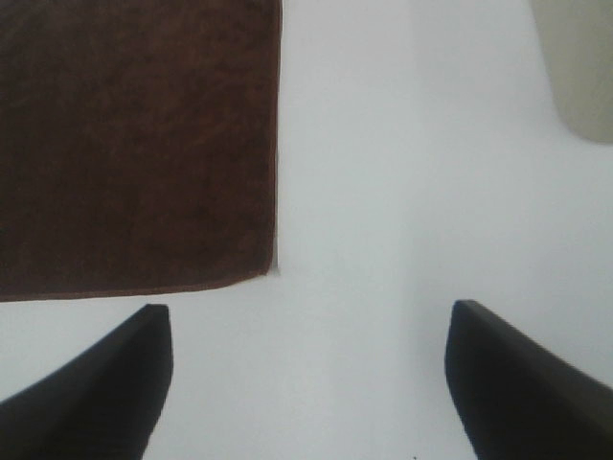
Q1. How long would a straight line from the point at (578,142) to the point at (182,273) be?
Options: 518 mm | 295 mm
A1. 295 mm

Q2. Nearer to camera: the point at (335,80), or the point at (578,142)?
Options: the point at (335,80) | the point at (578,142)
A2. the point at (578,142)

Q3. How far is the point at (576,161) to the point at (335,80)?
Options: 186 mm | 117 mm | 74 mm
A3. 186 mm

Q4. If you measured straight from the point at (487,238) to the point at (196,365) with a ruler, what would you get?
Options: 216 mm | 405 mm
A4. 216 mm

